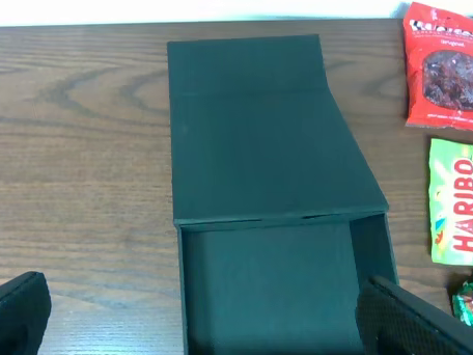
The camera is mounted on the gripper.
For the next grasp on the container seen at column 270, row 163, shift left or shift right? Tell me briefly.
Right!
What's the range from the camera to the container? A rough figure will do. Tell me briefly.
It's 35 cm away.
